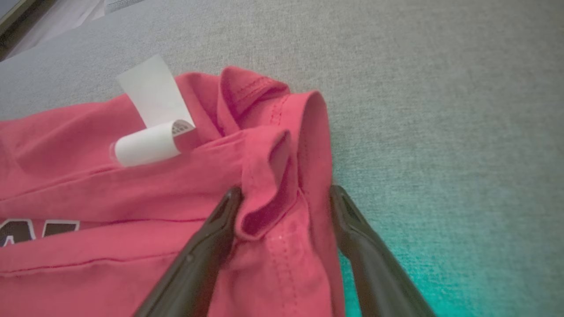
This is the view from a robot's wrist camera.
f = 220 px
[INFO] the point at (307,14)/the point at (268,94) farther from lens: the point at (307,14)
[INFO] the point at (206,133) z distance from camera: 4.0 inches
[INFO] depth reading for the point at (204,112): 4.0 inches
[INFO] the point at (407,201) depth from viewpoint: 3.6 inches
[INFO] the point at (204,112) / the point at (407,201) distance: 3.9 inches
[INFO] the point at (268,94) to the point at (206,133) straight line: 1.4 inches
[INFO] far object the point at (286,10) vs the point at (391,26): the point at (286,10)
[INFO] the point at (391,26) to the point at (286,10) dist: 3.0 inches
